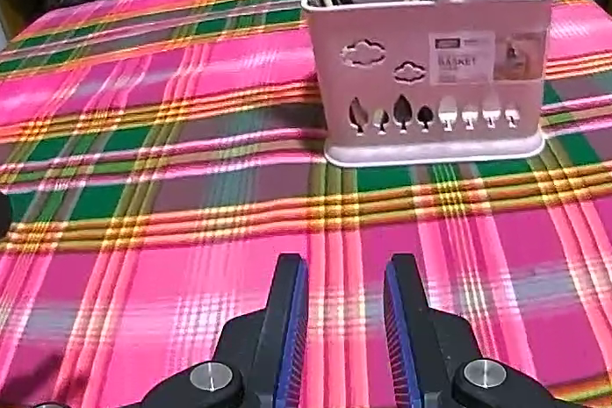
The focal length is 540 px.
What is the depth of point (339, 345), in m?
0.25
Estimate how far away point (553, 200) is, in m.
0.30
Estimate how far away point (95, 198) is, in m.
0.36
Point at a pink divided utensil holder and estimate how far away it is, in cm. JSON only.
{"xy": [420, 81], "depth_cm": 32.1}
